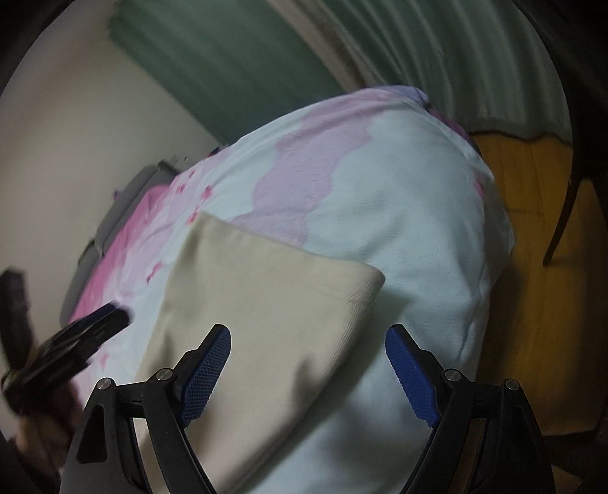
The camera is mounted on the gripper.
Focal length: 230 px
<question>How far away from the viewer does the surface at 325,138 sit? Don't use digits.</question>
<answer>Twenty-seven centimetres.</answer>
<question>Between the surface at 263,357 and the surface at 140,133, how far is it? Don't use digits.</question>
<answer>Two hundred forty-nine centimetres.</answer>
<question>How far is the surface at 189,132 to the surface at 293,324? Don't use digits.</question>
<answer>Two hundred fifty centimetres.</answer>
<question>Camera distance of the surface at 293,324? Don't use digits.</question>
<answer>Seventeen centimetres.</answer>
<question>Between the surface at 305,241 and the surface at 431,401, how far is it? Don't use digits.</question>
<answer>Eighteen centimetres.</answer>
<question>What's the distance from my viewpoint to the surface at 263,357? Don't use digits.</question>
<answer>Seventeen centimetres.</answer>
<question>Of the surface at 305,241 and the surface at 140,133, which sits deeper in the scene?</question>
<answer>The surface at 140,133.</answer>
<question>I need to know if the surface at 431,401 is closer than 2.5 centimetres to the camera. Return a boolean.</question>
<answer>False</answer>
